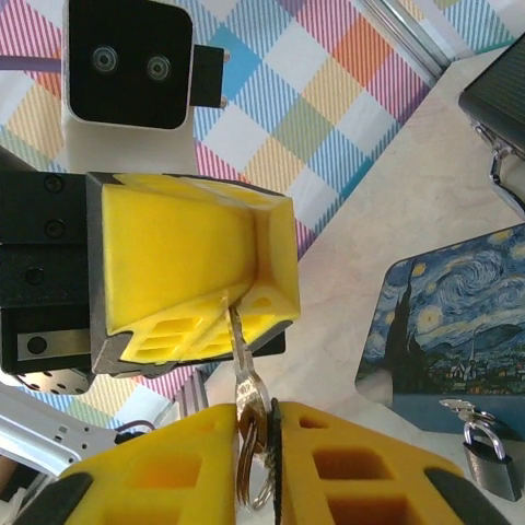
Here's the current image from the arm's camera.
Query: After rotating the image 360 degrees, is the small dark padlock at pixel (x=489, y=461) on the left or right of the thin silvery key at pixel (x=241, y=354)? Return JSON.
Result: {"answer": "right"}
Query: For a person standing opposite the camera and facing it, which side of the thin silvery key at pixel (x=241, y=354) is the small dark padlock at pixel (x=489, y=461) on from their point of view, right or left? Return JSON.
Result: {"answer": "left"}
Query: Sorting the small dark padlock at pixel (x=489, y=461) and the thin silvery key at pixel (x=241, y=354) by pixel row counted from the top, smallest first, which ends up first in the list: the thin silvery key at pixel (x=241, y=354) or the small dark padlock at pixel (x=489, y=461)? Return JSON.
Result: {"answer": "the thin silvery key"}
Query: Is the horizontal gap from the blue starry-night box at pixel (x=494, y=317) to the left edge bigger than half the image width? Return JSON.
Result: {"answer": "yes"}
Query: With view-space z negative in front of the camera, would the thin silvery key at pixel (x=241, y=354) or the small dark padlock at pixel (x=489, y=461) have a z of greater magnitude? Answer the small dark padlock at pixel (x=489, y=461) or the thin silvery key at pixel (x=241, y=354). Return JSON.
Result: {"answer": "the small dark padlock"}
